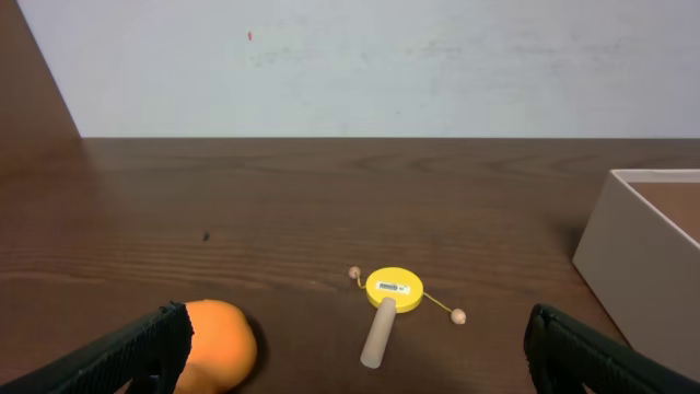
Point x=389, y=304 to point x=150, y=345, how far?
(1) 7.5 centimeters (2) 13.0 centimeters (3) 22.8 centimeters (4) 39.7 centimeters
Answer:
3
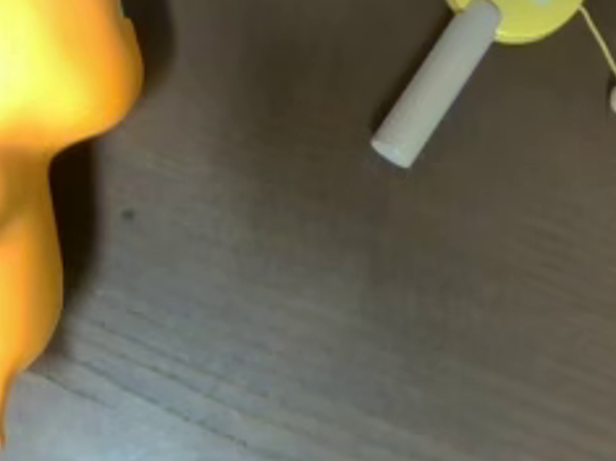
Point x=567, y=145 to point x=171, y=100, how far?
(1) 37.0 centimeters (2) 13.2 centimeters (3) 22.1 centimeters (4) 61.8 centimeters
Answer:
2
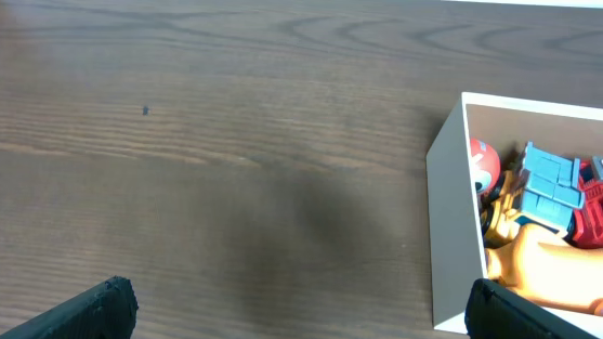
Point x=367, y=174 to point x=366, y=130, how far?
(1) 1.8 centimeters (2) 1.0 centimeters (3) 6.3 centimeters (4) 3.4 centimeters
Answer:
3
